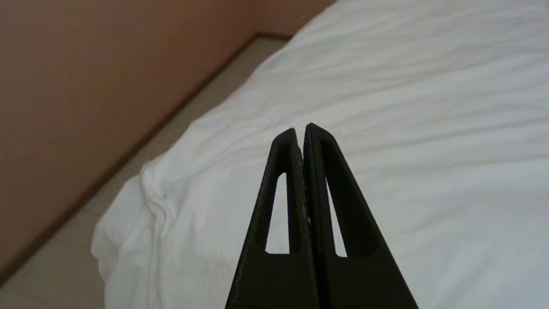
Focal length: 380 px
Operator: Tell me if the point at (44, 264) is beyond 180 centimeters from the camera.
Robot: No.
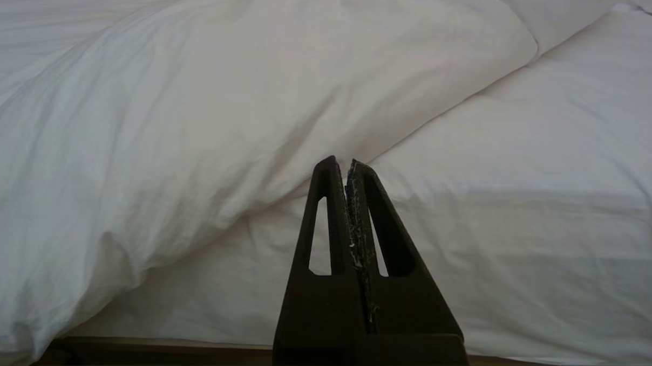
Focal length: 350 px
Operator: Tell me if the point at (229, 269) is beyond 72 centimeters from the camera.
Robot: No.
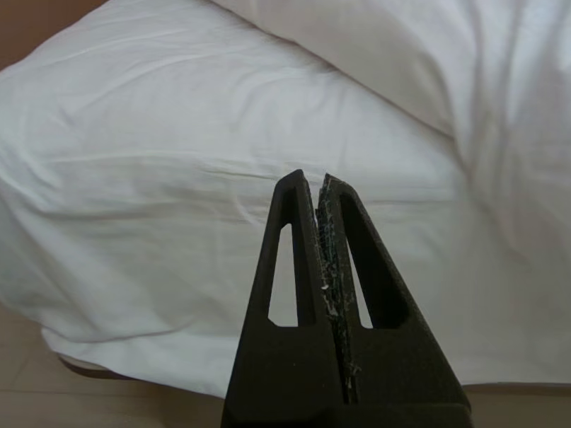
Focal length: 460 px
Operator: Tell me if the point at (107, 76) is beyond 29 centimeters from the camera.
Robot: Yes.
